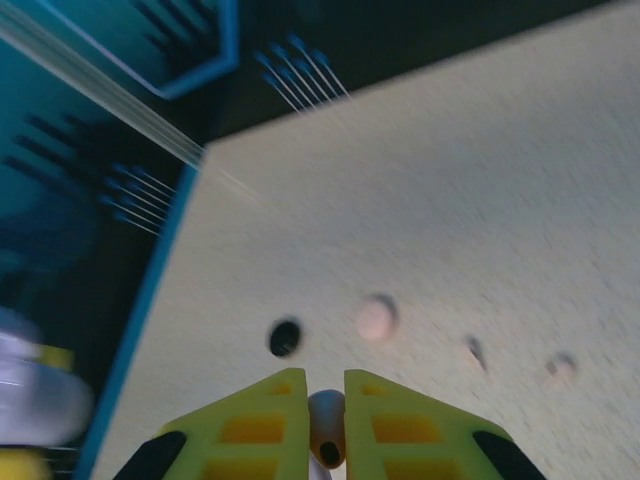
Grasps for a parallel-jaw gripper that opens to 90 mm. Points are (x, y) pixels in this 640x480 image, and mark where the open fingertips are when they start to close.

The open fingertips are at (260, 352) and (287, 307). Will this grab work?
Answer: No

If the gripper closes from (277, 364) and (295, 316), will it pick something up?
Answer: Yes

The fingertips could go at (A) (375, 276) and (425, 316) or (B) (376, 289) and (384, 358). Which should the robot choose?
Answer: B

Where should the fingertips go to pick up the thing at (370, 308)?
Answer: [[364, 347], [392, 298]]

